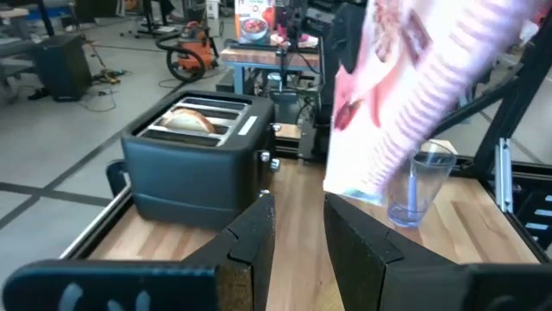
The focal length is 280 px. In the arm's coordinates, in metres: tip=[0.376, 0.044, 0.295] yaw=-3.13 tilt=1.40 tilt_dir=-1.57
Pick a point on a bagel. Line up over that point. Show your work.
Bagel: at (187, 121)
Spot straight below the gripper: below the image
Offset right in the image ≈ -0.163 m
Offset up in the image ≈ 0.361 m
Image right, in the arm's axes = (cos(yaw), sin(yaw)) = (cos(-3.13), sin(-3.13)) = (-1.000, -0.012)
Image up, in the arm's axes = (-sin(yaw), cos(yaw)) = (0.012, -1.000)
Move = offset right × image right + offset up × image up = -0.163 × (-1.000, -0.012) + 0.361 × (0.012, -1.000) = (0.167, -0.359) m
Target = tip + move = (0.376, 0.044) + (0.167, -0.359) = (0.543, -0.315) m
Distance to move = √(0.167² + (-0.359)²) = 0.396 m
Lined up before the move (within 0.02 m)? 0.396 ≥ 0.02, so no
